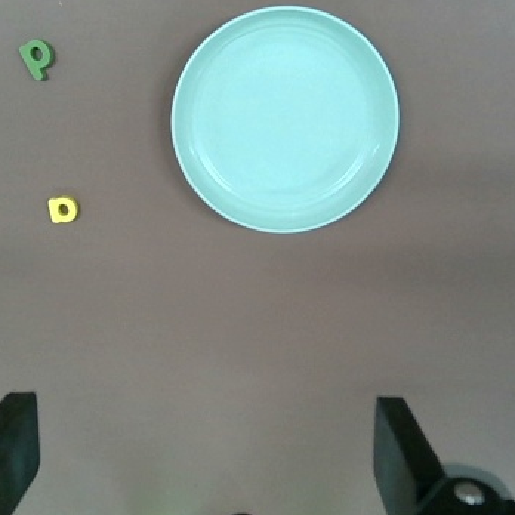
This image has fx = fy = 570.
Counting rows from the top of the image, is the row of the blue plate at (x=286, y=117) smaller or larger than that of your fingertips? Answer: smaller
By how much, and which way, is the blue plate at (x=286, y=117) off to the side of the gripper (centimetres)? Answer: 4.8 right
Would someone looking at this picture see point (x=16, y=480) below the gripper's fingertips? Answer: yes
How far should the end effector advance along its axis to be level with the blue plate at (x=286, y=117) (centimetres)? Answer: 36.6
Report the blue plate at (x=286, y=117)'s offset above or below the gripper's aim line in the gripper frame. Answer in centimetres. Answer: 9.3 up
